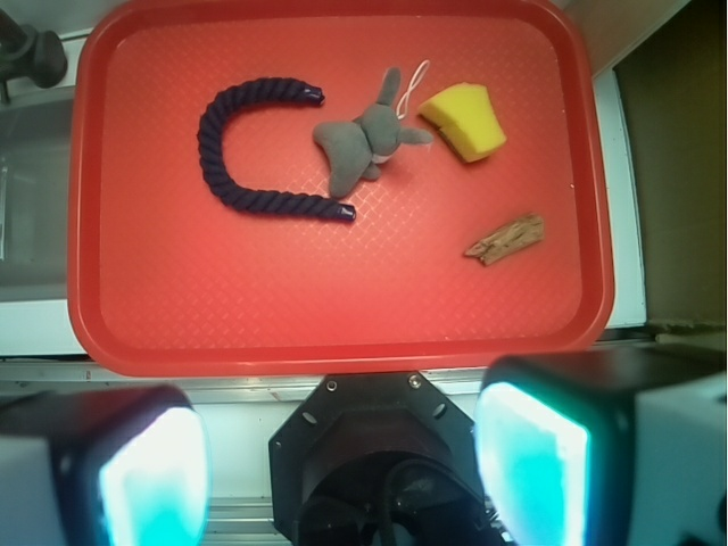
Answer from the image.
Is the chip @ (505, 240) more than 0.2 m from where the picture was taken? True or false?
True.
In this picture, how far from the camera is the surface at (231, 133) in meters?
0.292
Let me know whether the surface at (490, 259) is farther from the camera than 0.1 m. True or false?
True.
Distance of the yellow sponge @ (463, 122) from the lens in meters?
0.267
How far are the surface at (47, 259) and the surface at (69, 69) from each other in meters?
0.165
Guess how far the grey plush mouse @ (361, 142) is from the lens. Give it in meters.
0.258
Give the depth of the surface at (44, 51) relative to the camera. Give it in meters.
0.279
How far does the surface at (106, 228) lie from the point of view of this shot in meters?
0.287
